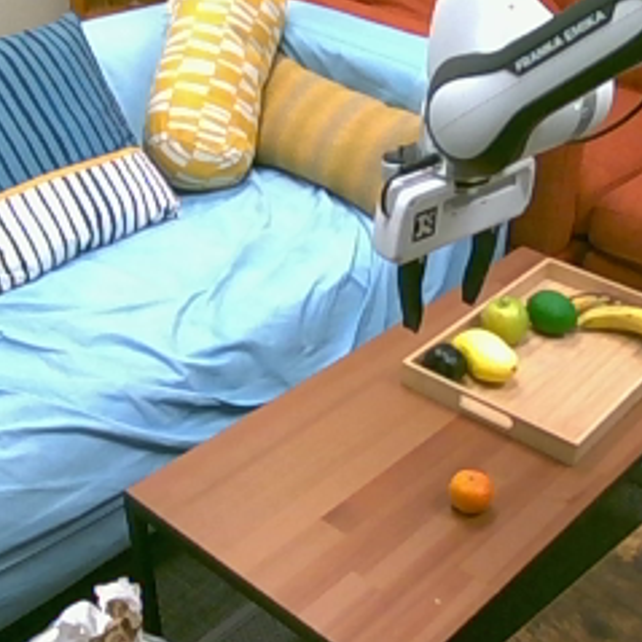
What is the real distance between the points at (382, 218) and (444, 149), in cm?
14.3
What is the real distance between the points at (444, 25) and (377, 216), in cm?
18.4
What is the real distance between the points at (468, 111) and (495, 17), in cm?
13.0
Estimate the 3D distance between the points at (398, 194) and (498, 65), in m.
0.20
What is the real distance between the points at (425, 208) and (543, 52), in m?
0.24
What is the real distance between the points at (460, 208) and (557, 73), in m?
0.26
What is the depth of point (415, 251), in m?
1.03
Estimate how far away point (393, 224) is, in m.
1.00
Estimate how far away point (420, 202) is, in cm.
100.6
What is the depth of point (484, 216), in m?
1.08
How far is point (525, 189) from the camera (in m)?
1.11
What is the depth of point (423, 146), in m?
1.02
